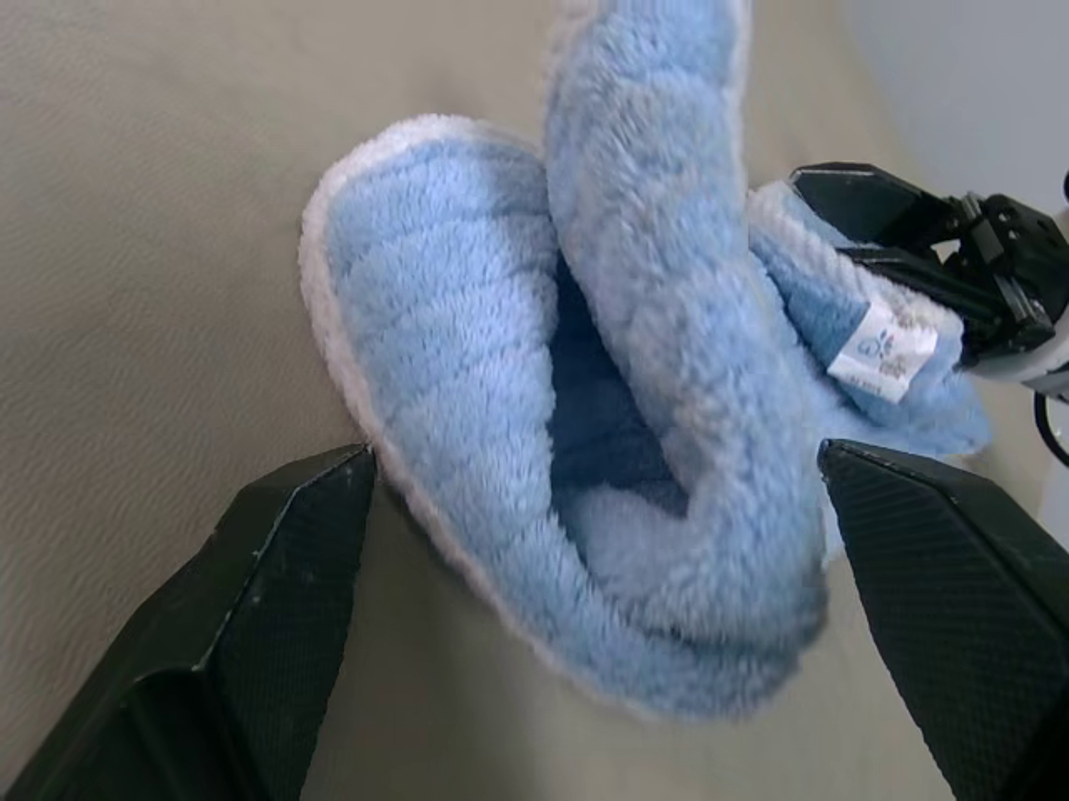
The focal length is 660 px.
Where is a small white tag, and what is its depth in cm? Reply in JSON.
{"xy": [889, 349], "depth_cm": 19.6}
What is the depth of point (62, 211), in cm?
9.1
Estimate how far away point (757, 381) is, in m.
0.086
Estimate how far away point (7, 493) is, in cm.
7.5
